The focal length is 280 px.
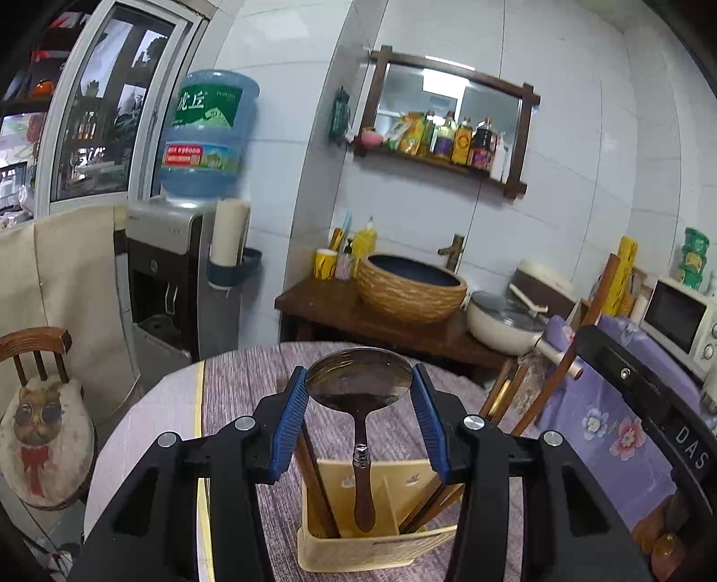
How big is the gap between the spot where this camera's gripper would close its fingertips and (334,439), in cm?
30.7

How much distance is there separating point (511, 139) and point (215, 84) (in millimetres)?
1125

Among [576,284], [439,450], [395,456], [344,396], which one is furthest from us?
[576,284]

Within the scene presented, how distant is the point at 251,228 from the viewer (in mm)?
827

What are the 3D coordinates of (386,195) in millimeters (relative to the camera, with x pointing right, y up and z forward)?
(112, 443, 1094)

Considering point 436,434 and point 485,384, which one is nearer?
point 436,434

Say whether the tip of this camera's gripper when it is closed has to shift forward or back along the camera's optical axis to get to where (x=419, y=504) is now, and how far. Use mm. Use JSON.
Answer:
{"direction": "forward", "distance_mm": 73}

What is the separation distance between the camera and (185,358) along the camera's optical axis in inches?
27.23

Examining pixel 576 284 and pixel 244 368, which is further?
pixel 576 284

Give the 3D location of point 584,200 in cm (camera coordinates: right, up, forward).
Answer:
(105.1, 47.0, 89.6)

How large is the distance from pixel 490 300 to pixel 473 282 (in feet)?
1.033

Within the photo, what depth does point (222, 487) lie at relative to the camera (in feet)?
0.164

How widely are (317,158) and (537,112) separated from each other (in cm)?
100.9

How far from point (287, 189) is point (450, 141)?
2.131 ft

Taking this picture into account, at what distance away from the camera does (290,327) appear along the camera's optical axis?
37.44 inches

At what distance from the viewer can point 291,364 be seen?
0.528 meters

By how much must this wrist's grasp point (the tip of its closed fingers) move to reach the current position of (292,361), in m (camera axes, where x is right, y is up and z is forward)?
(-0.135, -0.089, 0.409)

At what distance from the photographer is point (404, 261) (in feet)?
3.486

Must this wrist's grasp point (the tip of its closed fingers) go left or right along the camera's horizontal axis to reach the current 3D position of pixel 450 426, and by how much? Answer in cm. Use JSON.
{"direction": "right", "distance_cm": 2.9}

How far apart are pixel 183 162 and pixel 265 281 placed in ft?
1.547

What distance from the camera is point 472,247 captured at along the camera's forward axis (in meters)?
1.094

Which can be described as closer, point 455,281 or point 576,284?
point 455,281

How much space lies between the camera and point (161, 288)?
0.678 metres

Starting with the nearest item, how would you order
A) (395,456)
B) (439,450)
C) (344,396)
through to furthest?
(439,450) → (344,396) → (395,456)

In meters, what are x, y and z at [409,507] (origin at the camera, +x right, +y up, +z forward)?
(0.053, -0.217, 0.225)

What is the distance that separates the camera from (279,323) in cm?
92.5

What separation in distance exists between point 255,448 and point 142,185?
1.003 m
